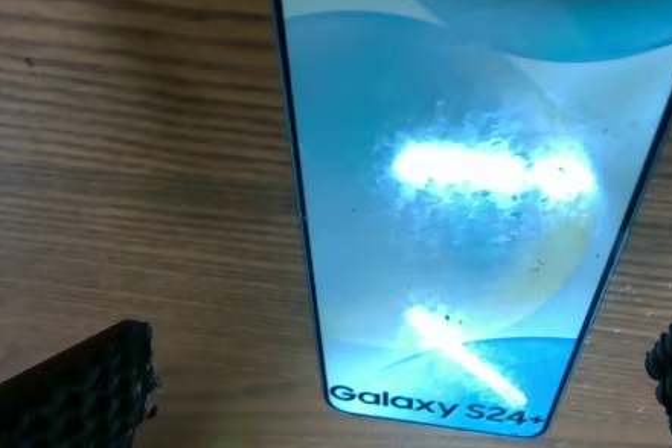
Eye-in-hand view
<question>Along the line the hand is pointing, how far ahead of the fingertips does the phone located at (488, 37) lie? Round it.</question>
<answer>2 centimeters</answer>
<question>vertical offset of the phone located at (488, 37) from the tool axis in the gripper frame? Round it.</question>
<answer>Up: 6 centimeters</answer>
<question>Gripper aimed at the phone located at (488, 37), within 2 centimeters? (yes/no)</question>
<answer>No</answer>
